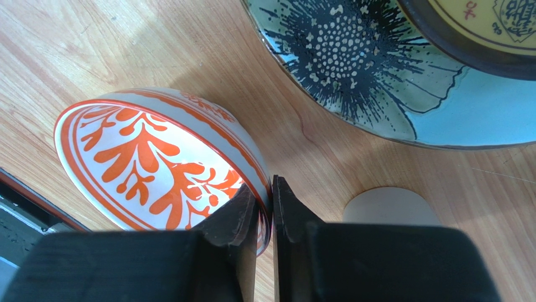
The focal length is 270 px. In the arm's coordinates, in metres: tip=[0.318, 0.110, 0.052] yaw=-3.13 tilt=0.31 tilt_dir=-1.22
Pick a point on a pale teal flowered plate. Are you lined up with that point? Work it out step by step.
Pale teal flowered plate: pixel (352, 88)
Spot straight below the gripper: (270, 144)
Error right in the picture ≈ 0.039 m
Error up in the picture ≈ 0.055 m
Picture right, in the arm's axes = (cos(yaw), sin(yaw)) = (cos(-3.13), sin(-3.13)) = (-1.000, -0.012)
Picture up, in the arm's axes = (-sin(yaw), cos(yaw)) = (0.012, -1.000)
Move = error right * picture right + error up * picture up = 0.039 * (-1.000, -0.012) + 0.055 * (0.012, -1.000) = (-0.038, -0.055) m
New position = tip + move = (0.318, 0.110) + (-0.038, -0.055) = (0.280, 0.055) m
Distance to move = sqrt((-0.038)^2 + (-0.055)^2) = 0.067 m
Lined up (within 0.02 m)? 0.067 >= 0.02, so no
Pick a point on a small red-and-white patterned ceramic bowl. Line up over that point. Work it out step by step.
Small red-and-white patterned ceramic bowl: pixel (145, 163)
Spot straight below the gripper: (270, 144)
Error right in the picture ≈ -0.078 m
Error up in the picture ≈ -0.004 m
Picture right, in the arm's axes = (cos(yaw), sin(yaw)) = (cos(-3.13), sin(-3.13)) = (-1.000, -0.012)
Picture up, in the arm's axes = (-sin(yaw), cos(yaw)) = (0.012, -1.000)
Move = error right * picture right + error up * picture up = -0.078 * (-1.000, -0.012) + (-0.004) * (0.012, -1.000) = (0.078, 0.005) m
New position = tip + move = (0.318, 0.110) + (0.078, 0.005) = (0.396, 0.115) m
Distance to move = sqrt(0.078^2 + 0.005^2) = 0.078 m
Lined up to begin with (within 0.02 m)? 0.078 >= 0.02, so no
